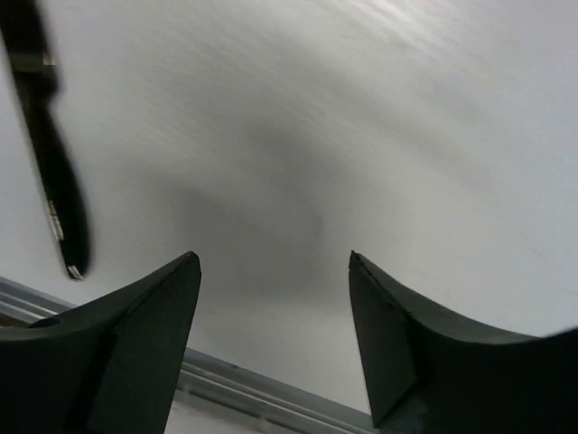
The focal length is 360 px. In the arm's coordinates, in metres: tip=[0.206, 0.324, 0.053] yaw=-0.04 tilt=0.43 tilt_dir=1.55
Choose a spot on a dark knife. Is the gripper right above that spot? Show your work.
Dark knife: pixel (32, 67)
Spot straight below the gripper: (278, 220)
Error right in the picture: about -0.103 m
Error up in the picture: about 0.074 m
Picture right, in the arm's axes = (cos(yaw), sin(yaw)) = (cos(-0.04), sin(-0.04)) = (0.999, -0.040)
Picture up, in the arm's axes = (-sin(yaw), cos(yaw)) = (0.040, 0.999)
Move = error right * picture right + error up * picture up = -0.103 * (0.999, -0.040) + 0.074 * (0.040, 0.999) = (-0.100, 0.078) m
New position = tip + move = (0.206, 0.324) + (-0.100, 0.078) = (0.106, 0.402) m
Distance to move = sqrt((-0.100)^2 + 0.078^2) = 0.127 m
Lined up (within 0.02 m)? 0.127 >= 0.02, so no
